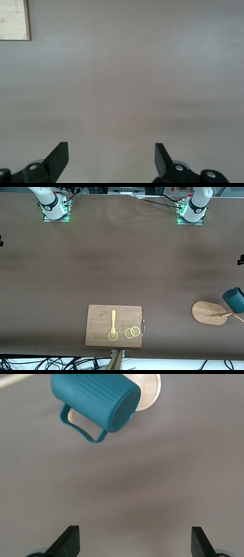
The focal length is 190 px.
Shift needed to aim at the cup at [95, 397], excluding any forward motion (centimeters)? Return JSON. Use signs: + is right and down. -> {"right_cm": -5.5, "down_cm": -13.1}
